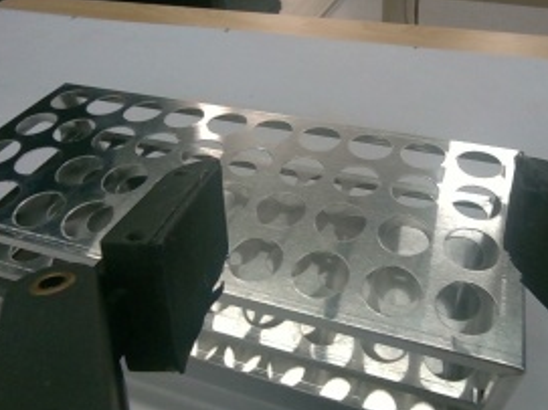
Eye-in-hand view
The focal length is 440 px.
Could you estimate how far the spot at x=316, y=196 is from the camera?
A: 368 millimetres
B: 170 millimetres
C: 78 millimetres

B

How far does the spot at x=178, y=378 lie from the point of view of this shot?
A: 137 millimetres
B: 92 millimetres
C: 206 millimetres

C

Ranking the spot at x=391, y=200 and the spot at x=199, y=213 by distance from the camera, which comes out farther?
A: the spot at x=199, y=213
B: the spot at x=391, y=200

B

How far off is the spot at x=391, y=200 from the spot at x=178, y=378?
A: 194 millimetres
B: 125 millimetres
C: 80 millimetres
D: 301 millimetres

B

